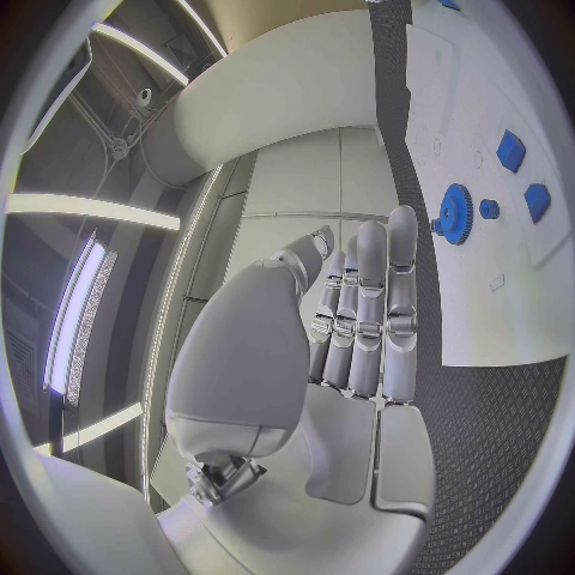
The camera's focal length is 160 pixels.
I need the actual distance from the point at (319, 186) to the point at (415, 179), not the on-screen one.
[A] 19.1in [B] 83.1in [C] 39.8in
[C] 39.8in
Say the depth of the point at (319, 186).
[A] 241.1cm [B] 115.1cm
[B] 115.1cm
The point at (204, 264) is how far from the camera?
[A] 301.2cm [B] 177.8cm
[B] 177.8cm
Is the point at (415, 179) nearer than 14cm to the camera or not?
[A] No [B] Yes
[A] No
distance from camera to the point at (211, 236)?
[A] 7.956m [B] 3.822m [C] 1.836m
[C] 1.836m
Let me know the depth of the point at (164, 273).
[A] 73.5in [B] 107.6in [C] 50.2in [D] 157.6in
[C] 50.2in
